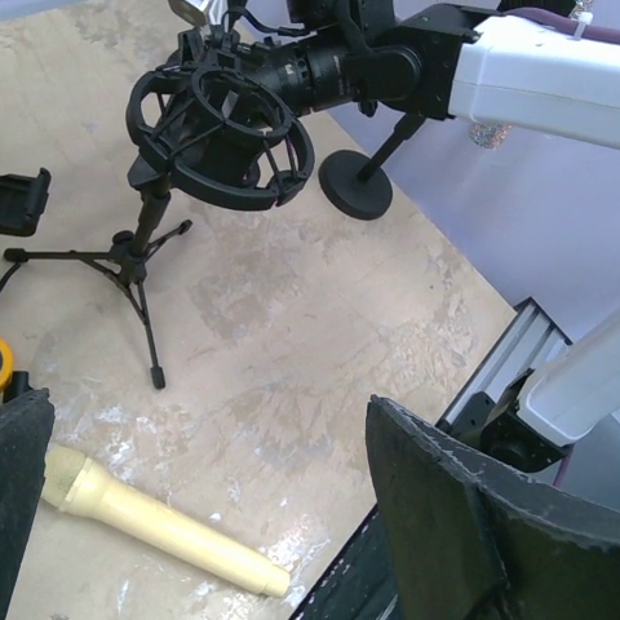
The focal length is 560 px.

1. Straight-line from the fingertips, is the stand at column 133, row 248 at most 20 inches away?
Yes
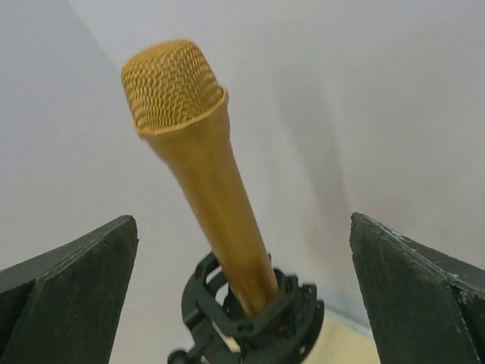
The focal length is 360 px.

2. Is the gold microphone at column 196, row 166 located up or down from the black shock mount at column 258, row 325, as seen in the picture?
Up
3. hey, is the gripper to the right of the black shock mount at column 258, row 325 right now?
No
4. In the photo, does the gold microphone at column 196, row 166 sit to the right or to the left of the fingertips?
Left
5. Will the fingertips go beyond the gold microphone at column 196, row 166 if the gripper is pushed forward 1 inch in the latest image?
No
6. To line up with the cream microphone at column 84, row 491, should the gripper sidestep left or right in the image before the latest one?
Left
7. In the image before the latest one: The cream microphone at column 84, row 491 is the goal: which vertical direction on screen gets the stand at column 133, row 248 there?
Down
